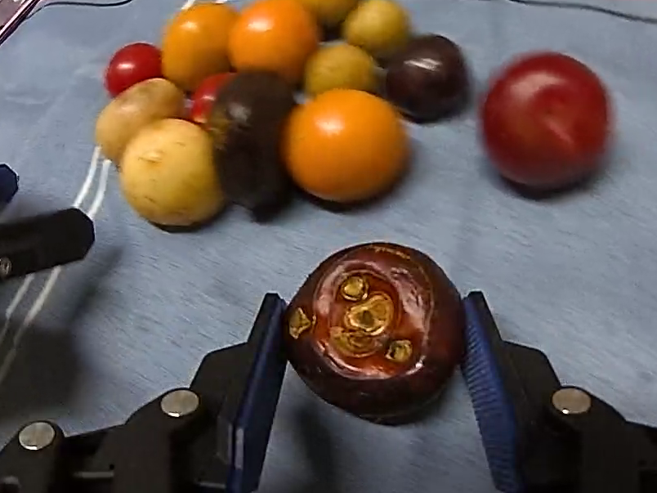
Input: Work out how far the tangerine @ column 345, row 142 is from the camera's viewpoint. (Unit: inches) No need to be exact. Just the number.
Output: 6
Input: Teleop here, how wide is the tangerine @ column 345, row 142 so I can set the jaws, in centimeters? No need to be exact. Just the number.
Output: 4
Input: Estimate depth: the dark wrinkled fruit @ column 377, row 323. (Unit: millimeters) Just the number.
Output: 106
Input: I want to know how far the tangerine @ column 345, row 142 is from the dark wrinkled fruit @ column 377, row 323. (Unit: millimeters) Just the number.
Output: 59
